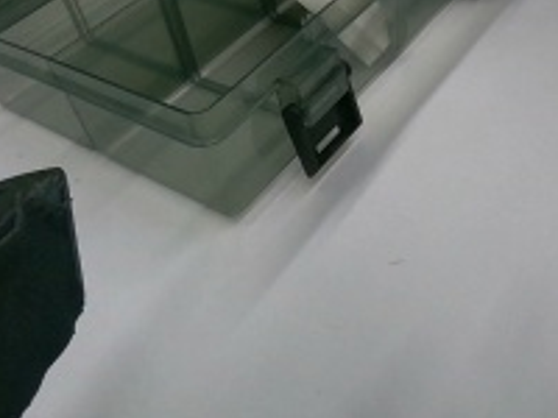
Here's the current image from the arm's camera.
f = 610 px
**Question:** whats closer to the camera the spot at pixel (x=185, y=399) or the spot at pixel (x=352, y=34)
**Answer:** The spot at pixel (x=185, y=399).

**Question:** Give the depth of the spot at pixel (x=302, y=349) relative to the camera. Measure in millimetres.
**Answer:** 150 millimetres.

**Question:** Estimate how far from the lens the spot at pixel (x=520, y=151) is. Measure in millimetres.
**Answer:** 182 millimetres.

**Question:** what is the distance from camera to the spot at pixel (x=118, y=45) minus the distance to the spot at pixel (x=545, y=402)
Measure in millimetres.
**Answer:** 127 millimetres.

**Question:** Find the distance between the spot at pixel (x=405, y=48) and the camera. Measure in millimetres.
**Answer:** 227 millimetres.

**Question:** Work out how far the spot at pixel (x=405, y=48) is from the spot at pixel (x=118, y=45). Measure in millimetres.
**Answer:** 119 millimetres.

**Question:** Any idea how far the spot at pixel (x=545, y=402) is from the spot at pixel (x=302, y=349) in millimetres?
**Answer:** 57 millimetres.

